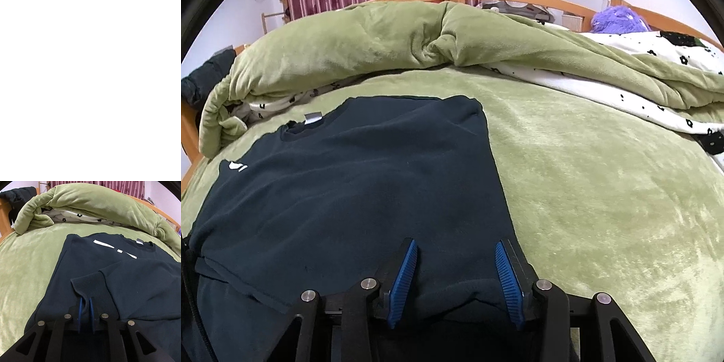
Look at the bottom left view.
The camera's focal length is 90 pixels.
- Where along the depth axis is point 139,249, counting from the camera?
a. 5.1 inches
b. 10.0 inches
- b. 10.0 inches
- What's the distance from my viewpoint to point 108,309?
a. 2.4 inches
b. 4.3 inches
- b. 4.3 inches
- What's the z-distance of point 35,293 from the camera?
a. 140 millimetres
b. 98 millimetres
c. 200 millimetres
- a. 140 millimetres
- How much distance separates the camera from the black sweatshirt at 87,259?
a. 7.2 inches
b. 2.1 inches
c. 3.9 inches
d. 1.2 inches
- a. 7.2 inches
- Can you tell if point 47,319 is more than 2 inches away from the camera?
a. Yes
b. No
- a. Yes
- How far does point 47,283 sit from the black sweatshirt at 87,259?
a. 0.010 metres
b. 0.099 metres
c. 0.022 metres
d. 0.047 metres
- b. 0.099 metres
